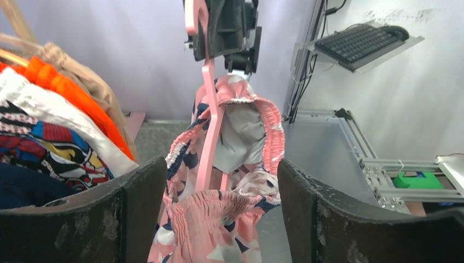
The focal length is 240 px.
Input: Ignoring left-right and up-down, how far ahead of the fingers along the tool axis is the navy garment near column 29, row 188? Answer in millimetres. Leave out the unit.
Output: 46
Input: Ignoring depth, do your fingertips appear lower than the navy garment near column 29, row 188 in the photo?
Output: no
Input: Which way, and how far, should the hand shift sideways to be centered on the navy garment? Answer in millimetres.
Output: 244 to the left
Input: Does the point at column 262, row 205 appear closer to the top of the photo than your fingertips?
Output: no
